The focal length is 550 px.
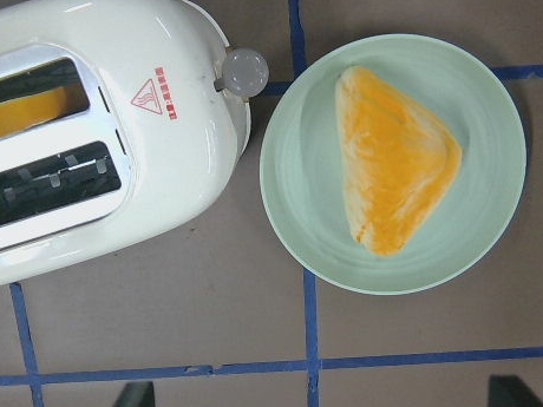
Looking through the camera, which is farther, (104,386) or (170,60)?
(104,386)

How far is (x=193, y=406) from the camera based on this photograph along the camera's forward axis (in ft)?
1.599

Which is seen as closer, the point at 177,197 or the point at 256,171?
the point at 177,197

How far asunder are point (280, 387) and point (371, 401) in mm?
81

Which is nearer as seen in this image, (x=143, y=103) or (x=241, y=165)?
(x=143, y=103)

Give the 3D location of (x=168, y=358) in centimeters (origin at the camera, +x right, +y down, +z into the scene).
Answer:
(-8.9, 13.3, 47.5)

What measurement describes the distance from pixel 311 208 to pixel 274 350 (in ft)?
0.437

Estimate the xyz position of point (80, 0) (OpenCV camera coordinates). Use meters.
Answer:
(-0.087, -0.093, 0.251)

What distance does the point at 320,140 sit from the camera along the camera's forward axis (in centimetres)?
41.4

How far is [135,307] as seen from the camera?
1.519ft

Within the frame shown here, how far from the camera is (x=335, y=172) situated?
0.421 meters

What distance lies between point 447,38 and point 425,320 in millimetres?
229

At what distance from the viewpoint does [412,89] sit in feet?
1.319

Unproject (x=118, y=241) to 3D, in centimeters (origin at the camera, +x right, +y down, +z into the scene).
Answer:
(-7.7, 1.9, 28.0)

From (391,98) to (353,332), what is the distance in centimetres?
20.3

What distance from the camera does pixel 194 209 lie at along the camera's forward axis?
10.94 inches

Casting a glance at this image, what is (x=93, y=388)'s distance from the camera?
48.4 centimetres

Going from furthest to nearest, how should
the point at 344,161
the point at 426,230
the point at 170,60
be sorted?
the point at 426,230
the point at 344,161
the point at 170,60

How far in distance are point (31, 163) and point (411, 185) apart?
0.244 metres

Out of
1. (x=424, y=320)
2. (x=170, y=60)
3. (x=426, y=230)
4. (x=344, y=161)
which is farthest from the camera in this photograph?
(x=424, y=320)

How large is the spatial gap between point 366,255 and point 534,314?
0.156 metres

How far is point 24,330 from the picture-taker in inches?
18.51

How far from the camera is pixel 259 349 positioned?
47.2 cm
